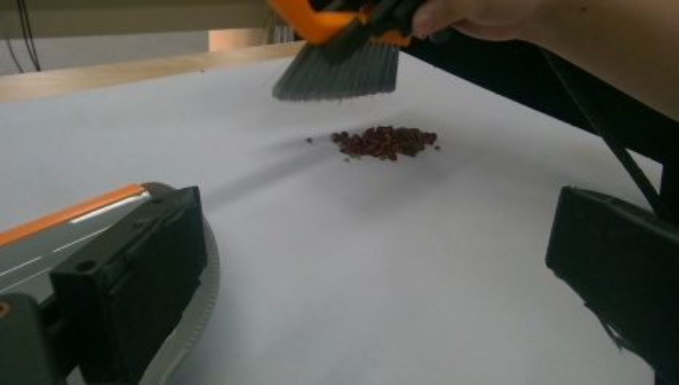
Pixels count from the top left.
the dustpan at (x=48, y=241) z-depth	7.8 in
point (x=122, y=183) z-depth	9.9 in
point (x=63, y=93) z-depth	13.0 in
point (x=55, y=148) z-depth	10.5 in
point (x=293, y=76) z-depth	11.9 in
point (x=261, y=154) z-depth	12.4 in
